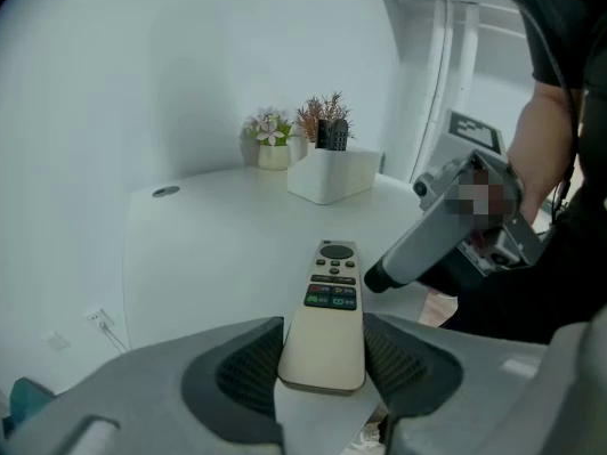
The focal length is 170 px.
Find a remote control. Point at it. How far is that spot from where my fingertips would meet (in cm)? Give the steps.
Where the fingertips would meet: at (335, 314), depth ≈ 11.0 cm
Remote control: at (328, 313), depth ≈ 10.1 cm
Ahead = object depth − fingertip depth = 10.1 − 11.0 = -0.9 cm
Right of the fingertips ≈ -0.6 cm
Down from the fingertips ≈ -0.5 cm
Distance = √(ahead² + right² + down²) = √((-0.9)² + (-0.6)² + (-0.5)²) = 1.2 cm
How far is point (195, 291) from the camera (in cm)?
14.2
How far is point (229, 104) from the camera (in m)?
0.413
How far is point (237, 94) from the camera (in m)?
0.413
